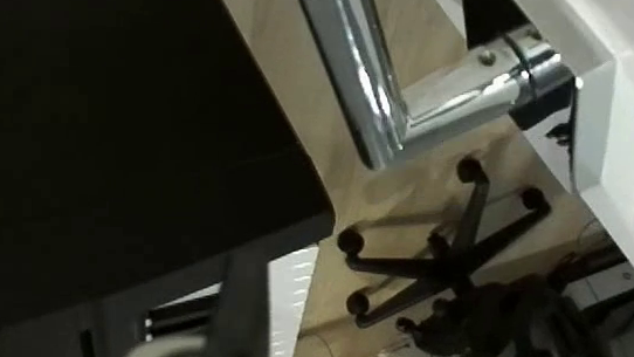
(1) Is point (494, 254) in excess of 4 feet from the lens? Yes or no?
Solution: yes
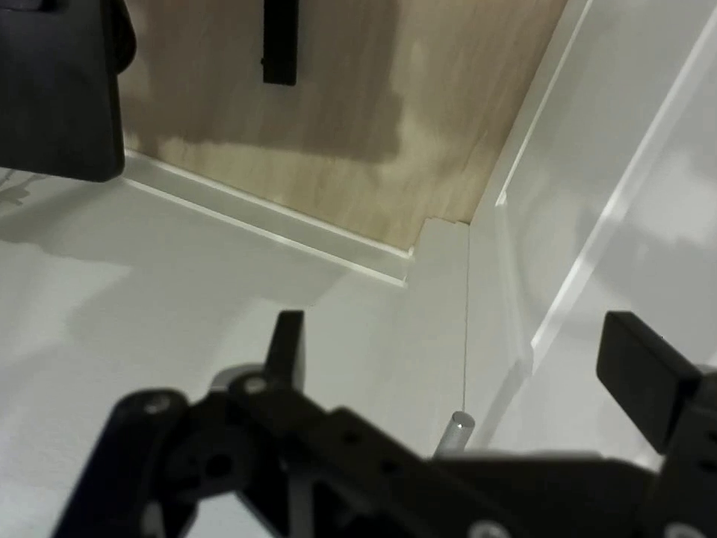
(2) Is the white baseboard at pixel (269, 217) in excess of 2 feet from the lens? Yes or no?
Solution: yes
